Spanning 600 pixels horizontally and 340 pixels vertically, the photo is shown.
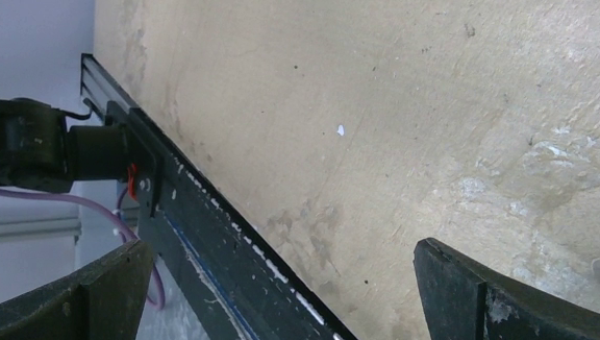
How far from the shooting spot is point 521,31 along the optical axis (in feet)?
0.54

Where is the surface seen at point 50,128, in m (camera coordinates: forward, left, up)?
(0.447, 0.252, 0.041)

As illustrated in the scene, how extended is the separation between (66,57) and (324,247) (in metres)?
0.64

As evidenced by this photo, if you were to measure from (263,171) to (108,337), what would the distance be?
0.20m

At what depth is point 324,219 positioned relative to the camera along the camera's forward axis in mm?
255

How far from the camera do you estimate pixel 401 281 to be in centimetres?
21.1

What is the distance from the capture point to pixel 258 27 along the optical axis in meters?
0.30

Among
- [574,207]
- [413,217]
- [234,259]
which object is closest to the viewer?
[574,207]

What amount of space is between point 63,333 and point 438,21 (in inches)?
6.90

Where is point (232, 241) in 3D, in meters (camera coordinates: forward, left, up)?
(0.339, 0.051, -0.055)

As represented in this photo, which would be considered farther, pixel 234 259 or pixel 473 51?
pixel 234 259

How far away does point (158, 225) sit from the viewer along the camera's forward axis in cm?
45.8

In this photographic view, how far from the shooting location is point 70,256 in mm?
831

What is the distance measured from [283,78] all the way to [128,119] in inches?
12.55

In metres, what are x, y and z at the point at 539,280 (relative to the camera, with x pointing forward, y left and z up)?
(0.159, -0.085, -0.039)

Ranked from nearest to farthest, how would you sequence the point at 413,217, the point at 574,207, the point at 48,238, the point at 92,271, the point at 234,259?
the point at 92,271 < the point at 574,207 < the point at 413,217 < the point at 234,259 < the point at 48,238

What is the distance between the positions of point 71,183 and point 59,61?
0.34 metres

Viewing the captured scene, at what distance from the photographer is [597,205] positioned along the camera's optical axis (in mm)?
144

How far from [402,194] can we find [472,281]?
10.6 cm

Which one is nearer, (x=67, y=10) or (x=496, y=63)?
(x=496, y=63)

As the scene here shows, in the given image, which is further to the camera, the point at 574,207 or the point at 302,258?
the point at 302,258

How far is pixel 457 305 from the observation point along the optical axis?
11.2cm

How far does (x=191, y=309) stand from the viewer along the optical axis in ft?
1.31
